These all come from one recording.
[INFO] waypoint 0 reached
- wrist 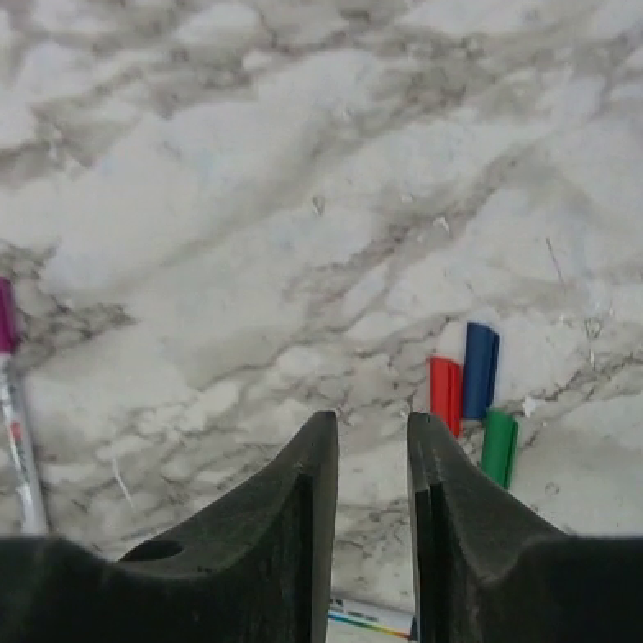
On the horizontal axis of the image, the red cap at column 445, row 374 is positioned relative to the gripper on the right.
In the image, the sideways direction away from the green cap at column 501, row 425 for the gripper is left.
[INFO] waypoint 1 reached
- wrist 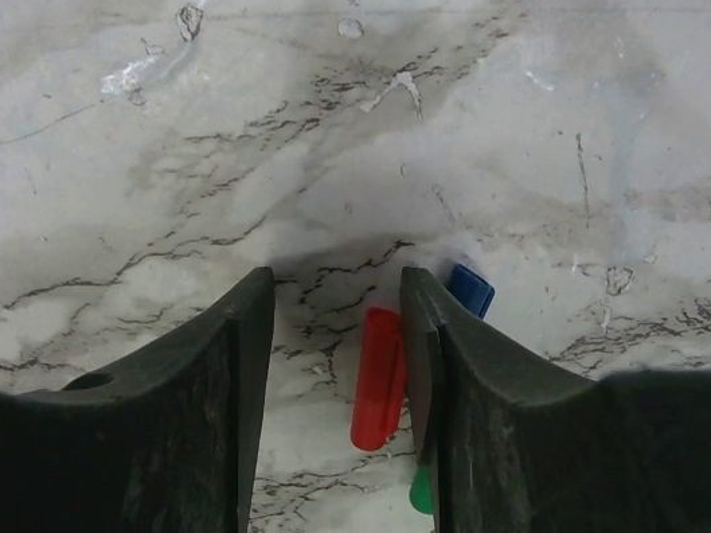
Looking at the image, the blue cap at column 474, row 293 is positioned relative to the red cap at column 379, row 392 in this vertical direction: up.
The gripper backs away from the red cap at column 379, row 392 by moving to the left.
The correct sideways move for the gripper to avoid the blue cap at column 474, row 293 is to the left.
